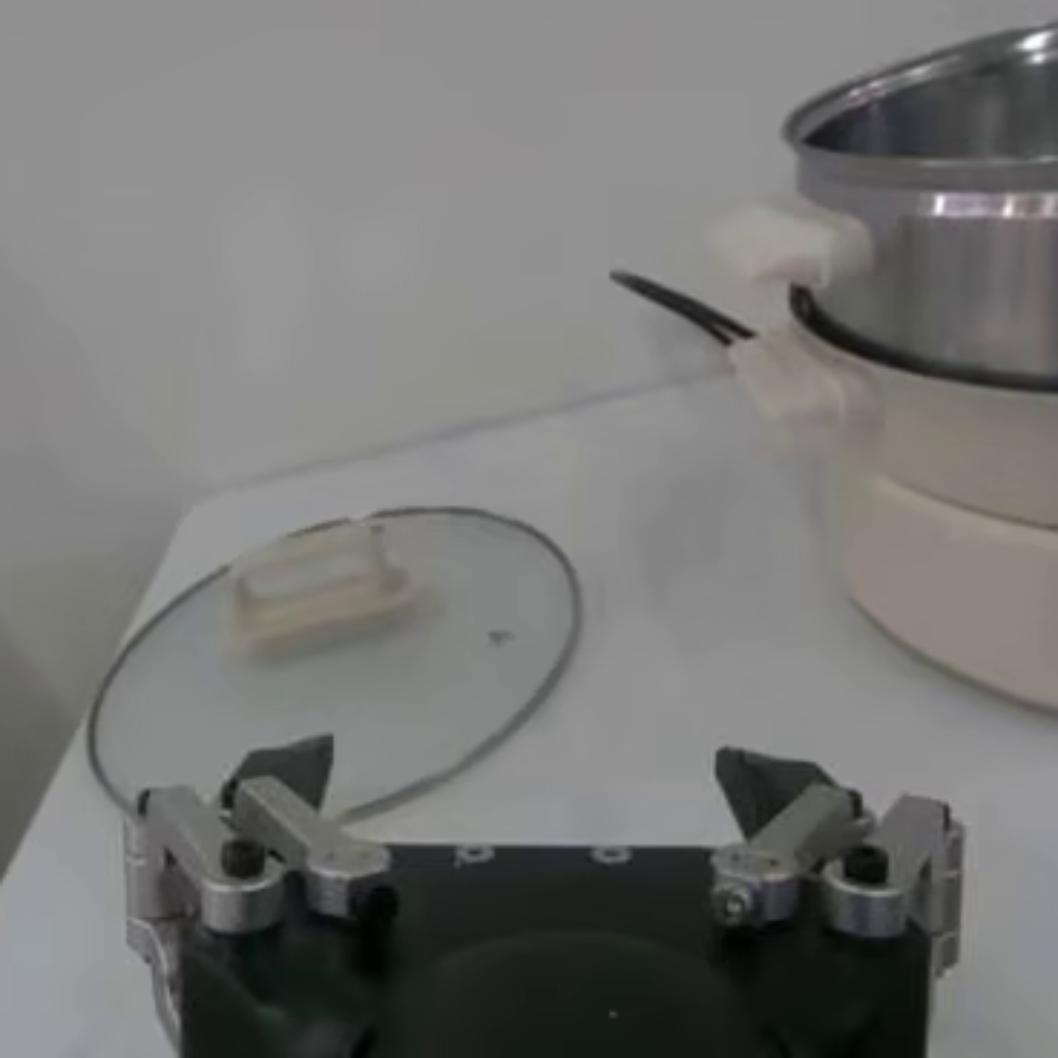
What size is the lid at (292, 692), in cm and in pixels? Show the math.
Actual span ≈ 26.9 cm
Edge pixels: (103, 775), (571, 570)
Span in pixels = sqrt((571 - 103)^2 + (775 - 570)^2) = 511 px
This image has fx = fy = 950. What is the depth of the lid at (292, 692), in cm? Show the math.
Distance from the camera = focal length * actual span / span in pixels = 950 * 26.9 / 511 = 50.0 cm
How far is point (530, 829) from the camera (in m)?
0.387
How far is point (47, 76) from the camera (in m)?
0.606
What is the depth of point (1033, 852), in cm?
32.5
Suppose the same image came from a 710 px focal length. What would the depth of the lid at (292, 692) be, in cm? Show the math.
Distance from the camera = focal length * actual span / span in pixels = 710 * 26.9 / 511 = 37.4 cm
